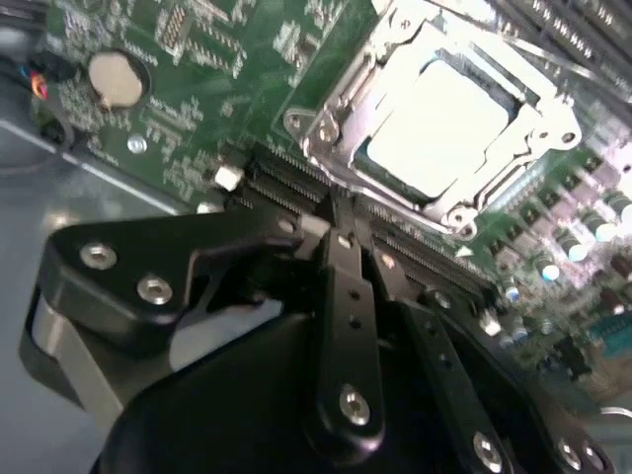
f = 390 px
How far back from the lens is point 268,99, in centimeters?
15
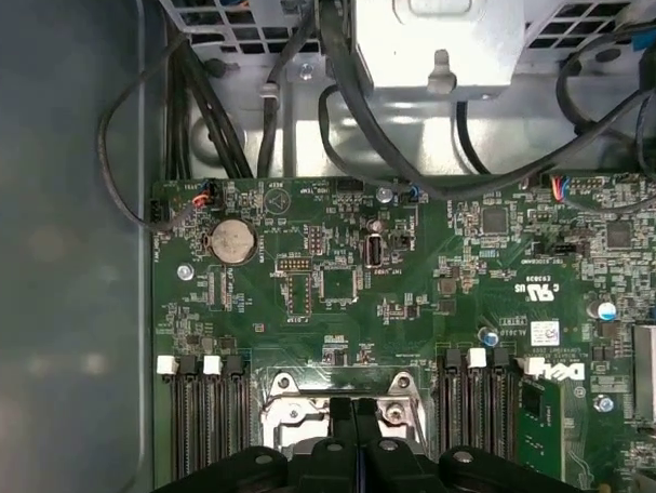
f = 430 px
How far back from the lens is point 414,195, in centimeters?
19
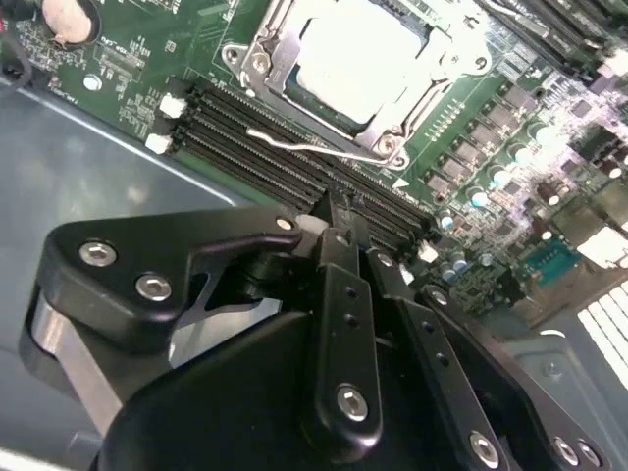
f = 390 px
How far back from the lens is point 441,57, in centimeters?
16
